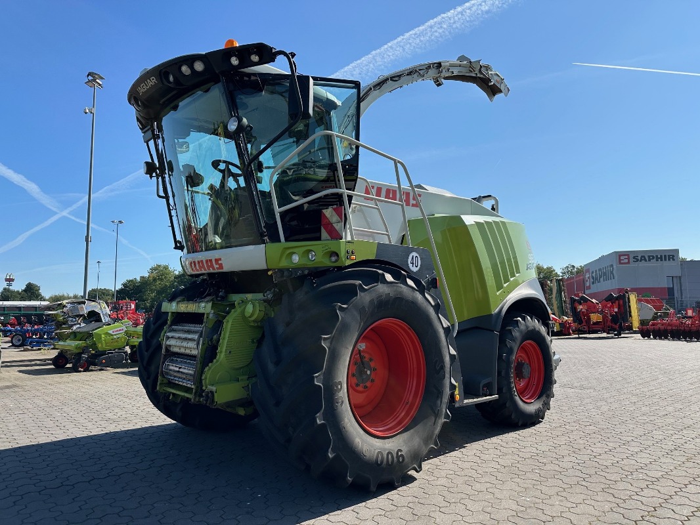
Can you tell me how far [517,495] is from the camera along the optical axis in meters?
3.62

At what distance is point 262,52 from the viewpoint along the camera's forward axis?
3930mm

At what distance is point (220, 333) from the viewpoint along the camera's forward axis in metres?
4.19

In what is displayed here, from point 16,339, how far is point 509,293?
26.5m

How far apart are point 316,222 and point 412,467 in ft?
7.20

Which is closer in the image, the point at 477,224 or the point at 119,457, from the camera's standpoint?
the point at 119,457

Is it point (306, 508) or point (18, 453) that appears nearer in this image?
point (306, 508)

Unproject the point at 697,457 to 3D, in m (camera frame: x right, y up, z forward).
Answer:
(3.22, -1.81, 4.55)

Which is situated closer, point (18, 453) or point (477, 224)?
point (18, 453)

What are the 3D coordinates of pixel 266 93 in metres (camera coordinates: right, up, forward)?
(-0.71, 1.45, 4.20)

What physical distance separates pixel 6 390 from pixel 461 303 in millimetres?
9435

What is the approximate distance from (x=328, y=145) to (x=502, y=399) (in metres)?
3.41

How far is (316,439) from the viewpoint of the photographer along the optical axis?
10.8 feet

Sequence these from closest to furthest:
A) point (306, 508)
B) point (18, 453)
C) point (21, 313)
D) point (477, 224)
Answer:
point (306, 508), point (18, 453), point (477, 224), point (21, 313)

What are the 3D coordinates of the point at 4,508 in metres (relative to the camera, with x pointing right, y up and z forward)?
(-2.43, -1.74, 3.46)

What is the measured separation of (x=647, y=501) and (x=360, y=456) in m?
2.09

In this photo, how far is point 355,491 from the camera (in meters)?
3.66

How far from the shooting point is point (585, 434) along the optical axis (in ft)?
17.9

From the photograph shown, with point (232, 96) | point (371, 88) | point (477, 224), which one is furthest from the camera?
point (371, 88)

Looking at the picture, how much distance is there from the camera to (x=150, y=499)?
11.8 feet

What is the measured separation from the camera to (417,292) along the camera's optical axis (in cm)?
416

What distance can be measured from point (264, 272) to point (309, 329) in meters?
1.34

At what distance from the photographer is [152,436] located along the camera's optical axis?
5516 mm
